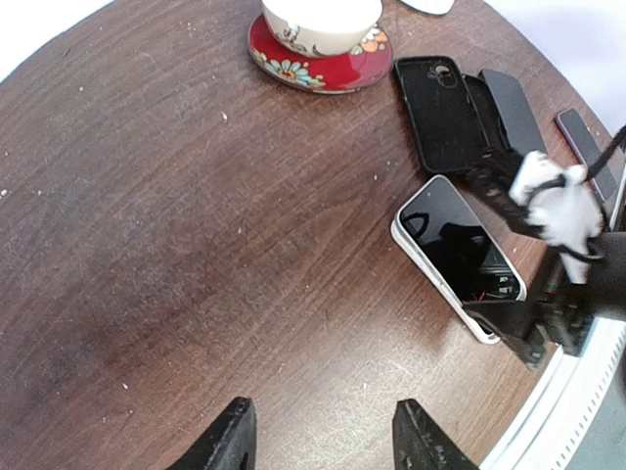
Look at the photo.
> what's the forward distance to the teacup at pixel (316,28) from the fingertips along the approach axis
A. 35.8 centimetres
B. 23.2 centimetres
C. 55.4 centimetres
B.
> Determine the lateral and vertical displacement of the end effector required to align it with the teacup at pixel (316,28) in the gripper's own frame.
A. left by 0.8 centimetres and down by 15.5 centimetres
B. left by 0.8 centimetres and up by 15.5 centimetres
B.
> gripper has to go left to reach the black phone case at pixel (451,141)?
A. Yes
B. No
B.
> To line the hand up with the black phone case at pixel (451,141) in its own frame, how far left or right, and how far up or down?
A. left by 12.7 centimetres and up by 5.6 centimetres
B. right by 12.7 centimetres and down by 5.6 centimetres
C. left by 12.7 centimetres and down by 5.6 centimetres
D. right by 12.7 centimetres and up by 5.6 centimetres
D.
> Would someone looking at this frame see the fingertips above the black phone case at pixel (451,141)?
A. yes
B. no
B.
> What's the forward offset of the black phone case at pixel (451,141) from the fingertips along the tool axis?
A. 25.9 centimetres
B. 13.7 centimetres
A.
